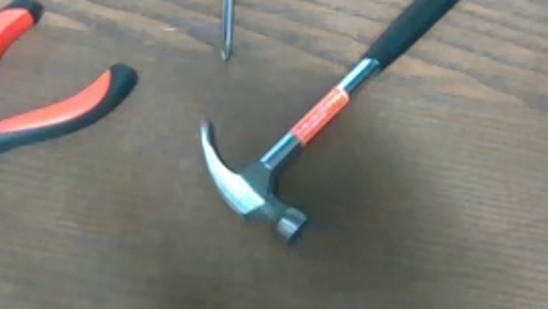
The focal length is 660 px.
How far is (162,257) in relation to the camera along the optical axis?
286 millimetres

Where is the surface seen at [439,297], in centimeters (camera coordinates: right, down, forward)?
(7.4, 6.4, 28.4)

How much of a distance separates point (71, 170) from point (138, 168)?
0.094 ft

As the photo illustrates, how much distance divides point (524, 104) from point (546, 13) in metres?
0.064

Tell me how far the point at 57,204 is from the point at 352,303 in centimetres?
13.5

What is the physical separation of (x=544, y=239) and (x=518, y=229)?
14 mm

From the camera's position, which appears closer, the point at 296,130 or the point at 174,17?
the point at 296,130

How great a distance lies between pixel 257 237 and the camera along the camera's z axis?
0.293 m

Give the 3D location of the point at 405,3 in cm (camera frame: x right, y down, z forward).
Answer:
(7.2, -8.1, 36.0)

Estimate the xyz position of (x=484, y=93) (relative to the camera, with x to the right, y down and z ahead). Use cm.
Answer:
(10.9, -3.1, 33.6)

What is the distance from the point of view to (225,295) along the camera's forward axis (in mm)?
280

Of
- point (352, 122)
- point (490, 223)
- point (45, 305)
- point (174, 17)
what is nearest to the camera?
point (45, 305)

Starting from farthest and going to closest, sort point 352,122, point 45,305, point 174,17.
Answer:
point 174,17 → point 352,122 → point 45,305

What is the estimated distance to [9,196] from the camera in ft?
0.971

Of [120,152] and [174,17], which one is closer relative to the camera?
[120,152]

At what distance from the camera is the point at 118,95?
0.316 metres

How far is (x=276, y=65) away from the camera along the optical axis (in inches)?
13.23

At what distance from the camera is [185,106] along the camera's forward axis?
322 millimetres

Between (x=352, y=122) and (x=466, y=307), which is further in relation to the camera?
(x=352, y=122)

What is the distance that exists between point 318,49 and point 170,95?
78 mm

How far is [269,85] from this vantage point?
12.99 inches

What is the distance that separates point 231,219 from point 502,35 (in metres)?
0.180

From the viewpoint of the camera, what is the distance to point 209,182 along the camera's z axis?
11.97 inches
